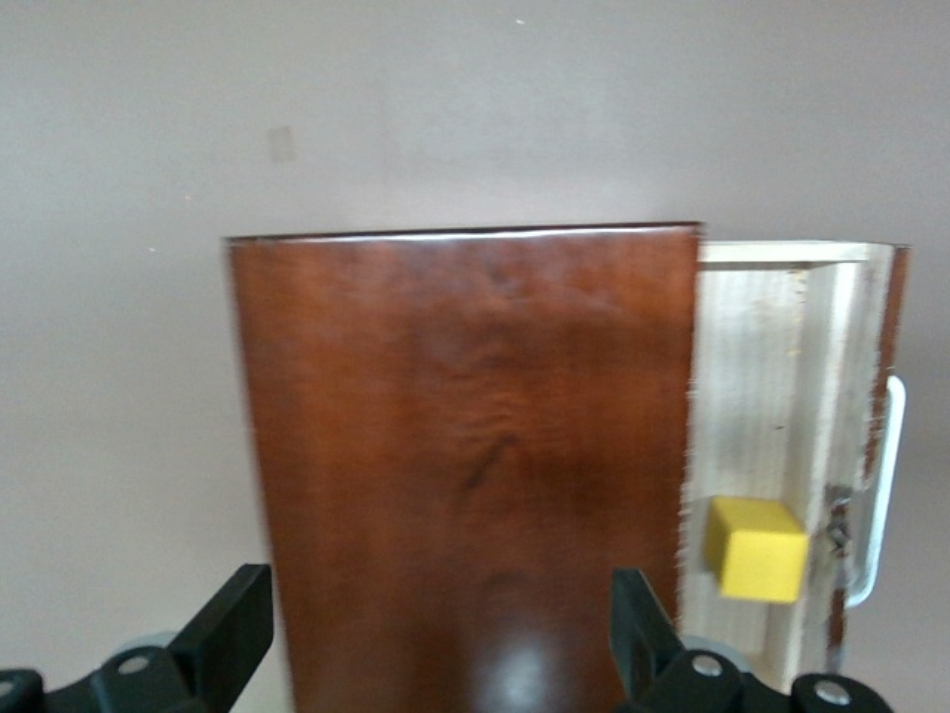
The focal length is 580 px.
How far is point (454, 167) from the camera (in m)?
0.494
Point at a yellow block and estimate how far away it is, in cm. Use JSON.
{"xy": [757, 542], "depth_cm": 36.7}
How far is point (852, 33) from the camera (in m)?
0.433
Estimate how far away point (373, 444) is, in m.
0.334
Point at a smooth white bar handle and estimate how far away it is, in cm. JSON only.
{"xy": [866, 571], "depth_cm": 38.4}
